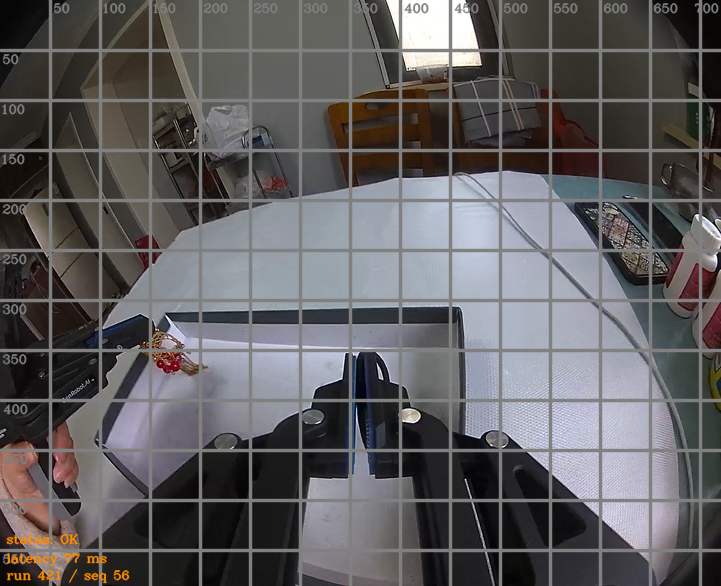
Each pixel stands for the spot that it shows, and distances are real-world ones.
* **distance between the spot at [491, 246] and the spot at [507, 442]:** 24 centimeters.
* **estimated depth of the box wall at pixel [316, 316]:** 20 centimeters.
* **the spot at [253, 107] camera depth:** 98 centimeters.
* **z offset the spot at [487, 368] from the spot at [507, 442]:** 11 centimeters.
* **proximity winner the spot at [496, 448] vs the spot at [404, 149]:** The spot at [496, 448].
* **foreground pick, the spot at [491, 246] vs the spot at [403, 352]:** The spot at [403, 352].
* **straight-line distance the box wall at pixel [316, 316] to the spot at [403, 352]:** 7 centimeters.
